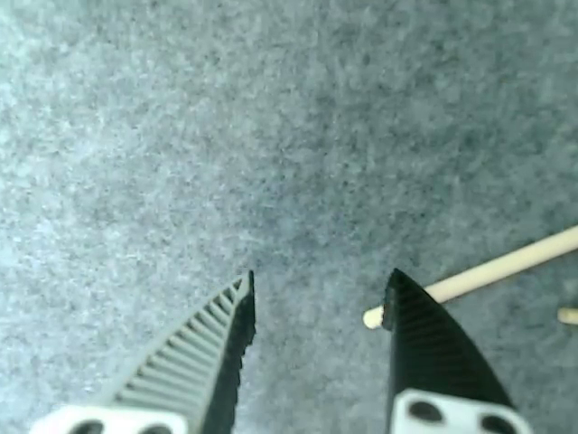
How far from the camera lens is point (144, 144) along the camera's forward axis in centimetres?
12.1

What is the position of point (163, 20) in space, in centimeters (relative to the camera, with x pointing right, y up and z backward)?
(-3.4, 5.4, -11.1)

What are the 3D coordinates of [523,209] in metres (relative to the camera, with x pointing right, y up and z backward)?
(0.069, 0.003, -0.120)

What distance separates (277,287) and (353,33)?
0.077m

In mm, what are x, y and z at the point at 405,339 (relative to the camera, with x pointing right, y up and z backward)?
(27, -28, -94)

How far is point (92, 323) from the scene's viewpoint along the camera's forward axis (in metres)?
0.138

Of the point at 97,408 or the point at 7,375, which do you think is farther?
the point at 7,375

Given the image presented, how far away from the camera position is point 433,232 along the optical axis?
0.123m

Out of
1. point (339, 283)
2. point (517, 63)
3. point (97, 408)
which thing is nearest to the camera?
point (97, 408)

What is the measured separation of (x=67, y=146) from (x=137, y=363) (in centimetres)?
7.1

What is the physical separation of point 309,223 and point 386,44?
5.4 centimetres

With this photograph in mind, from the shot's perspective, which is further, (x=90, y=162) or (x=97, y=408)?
(x=90, y=162)

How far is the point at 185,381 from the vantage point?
0.083m

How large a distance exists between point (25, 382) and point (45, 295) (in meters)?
0.038

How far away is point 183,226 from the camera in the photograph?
0.415ft

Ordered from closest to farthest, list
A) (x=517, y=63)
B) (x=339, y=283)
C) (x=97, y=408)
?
1. (x=97, y=408)
2. (x=517, y=63)
3. (x=339, y=283)

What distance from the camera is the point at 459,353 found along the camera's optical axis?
8.9 cm

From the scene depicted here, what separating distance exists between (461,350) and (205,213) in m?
0.079

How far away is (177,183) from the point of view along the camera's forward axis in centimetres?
12.3

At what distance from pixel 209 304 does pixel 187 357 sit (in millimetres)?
19

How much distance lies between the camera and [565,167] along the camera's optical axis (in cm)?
11.6

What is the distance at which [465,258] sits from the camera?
12.5 centimetres

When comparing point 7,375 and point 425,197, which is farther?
point 7,375
